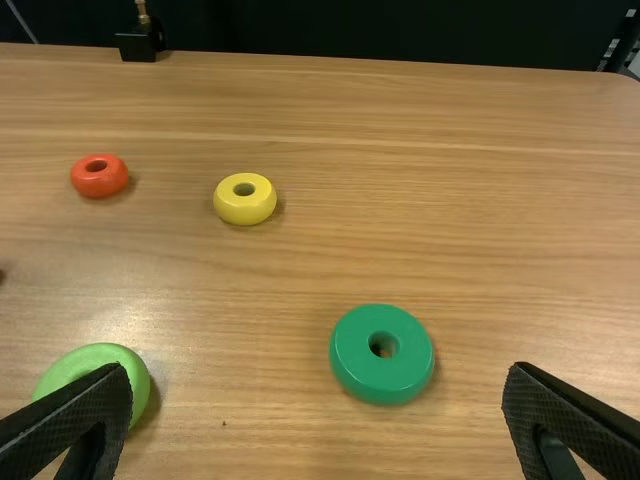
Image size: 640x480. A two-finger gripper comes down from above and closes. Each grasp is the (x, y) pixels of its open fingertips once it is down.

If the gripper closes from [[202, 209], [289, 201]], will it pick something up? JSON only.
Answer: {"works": true}

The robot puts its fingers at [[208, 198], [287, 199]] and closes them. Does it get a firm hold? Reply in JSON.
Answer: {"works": true}

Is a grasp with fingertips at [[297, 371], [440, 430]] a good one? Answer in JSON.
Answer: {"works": false, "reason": "slips"}

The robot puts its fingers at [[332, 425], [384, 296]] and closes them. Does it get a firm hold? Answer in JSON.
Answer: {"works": true}

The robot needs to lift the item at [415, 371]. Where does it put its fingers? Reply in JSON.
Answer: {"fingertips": [[314, 336], [448, 386]]}

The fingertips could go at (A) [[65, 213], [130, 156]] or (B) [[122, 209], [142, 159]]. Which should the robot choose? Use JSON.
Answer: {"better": "A", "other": "slips"}

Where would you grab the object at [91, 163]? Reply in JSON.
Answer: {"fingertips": [[61, 195], [142, 171]]}

